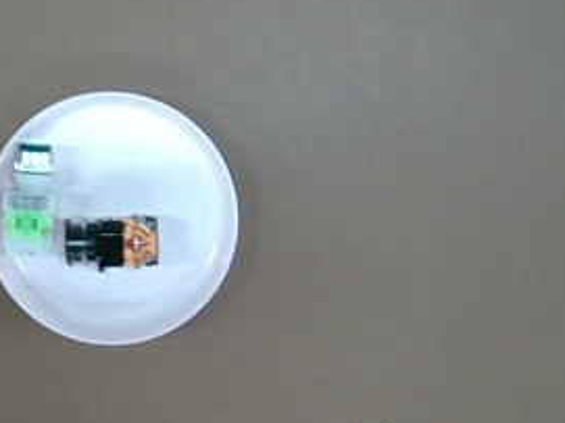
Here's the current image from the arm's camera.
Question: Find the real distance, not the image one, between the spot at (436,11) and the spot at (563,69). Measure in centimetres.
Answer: 10.4 cm

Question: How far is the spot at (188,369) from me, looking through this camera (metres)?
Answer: 0.613 m

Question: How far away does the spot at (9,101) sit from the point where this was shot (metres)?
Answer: 0.572 m

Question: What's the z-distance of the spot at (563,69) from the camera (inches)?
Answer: 24.5 in

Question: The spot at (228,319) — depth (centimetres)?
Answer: 61.2 cm

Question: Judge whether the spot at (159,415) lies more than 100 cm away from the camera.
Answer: No

